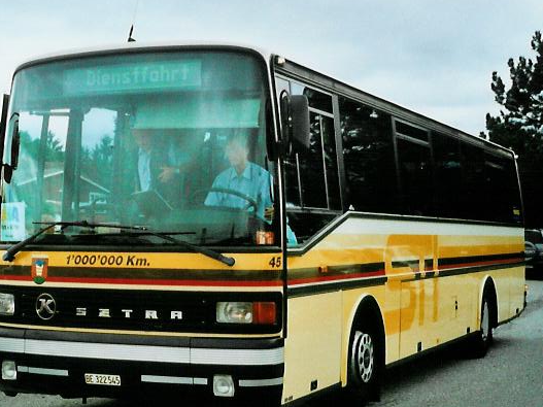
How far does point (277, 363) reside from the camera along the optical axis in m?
6.68

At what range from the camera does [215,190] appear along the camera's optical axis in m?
6.74

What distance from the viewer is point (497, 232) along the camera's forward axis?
45.9 feet

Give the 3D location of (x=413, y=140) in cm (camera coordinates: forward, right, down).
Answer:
(1049, 157, -70)

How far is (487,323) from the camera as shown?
44.4 feet

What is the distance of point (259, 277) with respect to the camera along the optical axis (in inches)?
261

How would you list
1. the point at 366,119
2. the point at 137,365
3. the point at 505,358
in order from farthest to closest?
the point at 505,358 → the point at 366,119 → the point at 137,365

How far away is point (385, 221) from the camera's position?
9.28 metres

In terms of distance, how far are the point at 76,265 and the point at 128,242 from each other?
457 millimetres

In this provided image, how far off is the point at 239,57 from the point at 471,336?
23.1 feet

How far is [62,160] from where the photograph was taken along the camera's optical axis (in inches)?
283

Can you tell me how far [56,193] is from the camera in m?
7.13

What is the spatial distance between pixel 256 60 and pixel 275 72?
0.65 feet

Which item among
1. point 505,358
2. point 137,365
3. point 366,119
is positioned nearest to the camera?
point 137,365

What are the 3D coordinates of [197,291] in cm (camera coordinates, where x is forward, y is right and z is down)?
(667, -53, 63)

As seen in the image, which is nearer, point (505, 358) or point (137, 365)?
point (137, 365)

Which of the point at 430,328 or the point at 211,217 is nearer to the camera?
the point at 211,217

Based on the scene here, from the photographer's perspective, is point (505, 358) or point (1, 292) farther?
point (505, 358)

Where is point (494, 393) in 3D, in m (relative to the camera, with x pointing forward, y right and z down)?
(9.87, 2.30, 1.97)

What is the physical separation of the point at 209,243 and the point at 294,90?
1.55 meters

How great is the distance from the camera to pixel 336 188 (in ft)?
26.8

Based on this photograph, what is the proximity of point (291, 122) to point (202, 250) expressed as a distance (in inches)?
44.9

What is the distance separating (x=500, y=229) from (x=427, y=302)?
4.11 m
